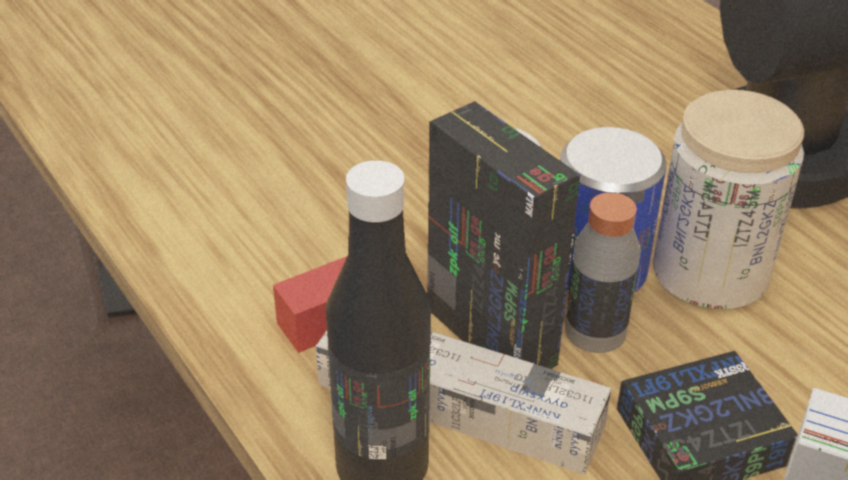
[request] What width must the gripper clear to close on the jar at (727, 198)?
A) 0.039 m B) 0.008 m C) 0.084 m D) 0.018 m
[reply] C
[request] Give me a length estimate for the jar at (727, 198).
A) 0.260 m B) 0.158 m
[reply] B
[request] The box at (498, 235) — depth?
A) 0.756 m B) 1.295 m
[reply] A
[request] Which would the camera see as farther away: the jar at (727, 198) or the bottle at (379, 338)?
A) the jar B) the bottle
[reply] A
